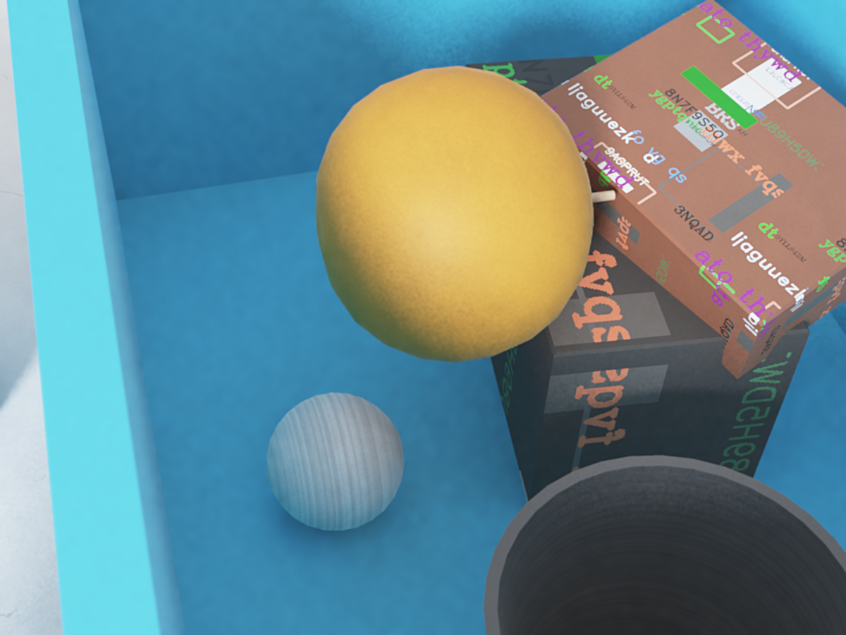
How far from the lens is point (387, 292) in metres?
0.299

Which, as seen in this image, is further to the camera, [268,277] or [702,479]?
[268,277]

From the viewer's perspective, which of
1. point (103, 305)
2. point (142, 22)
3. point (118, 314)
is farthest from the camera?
point (142, 22)

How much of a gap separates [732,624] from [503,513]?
8.3 cm

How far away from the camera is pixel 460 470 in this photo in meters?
0.391

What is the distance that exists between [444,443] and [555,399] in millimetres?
65

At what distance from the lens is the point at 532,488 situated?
0.372 meters

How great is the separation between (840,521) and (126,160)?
0.272 m

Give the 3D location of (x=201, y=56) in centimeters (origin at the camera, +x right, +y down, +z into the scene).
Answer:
(-7.6, -9.0, 43.2)

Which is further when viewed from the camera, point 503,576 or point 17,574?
point 17,574

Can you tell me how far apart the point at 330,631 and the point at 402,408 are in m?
0.082

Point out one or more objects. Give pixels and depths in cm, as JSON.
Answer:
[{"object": "ball", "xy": [335, 461], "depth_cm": 34.7}]

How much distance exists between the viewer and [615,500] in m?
0.305

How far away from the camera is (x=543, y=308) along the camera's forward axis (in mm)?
307

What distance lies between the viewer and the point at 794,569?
297mm

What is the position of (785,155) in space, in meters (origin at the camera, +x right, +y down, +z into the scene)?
(0.100, -0.045, 0.347)

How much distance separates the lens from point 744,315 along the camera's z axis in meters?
0.321

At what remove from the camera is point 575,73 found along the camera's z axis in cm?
41.1
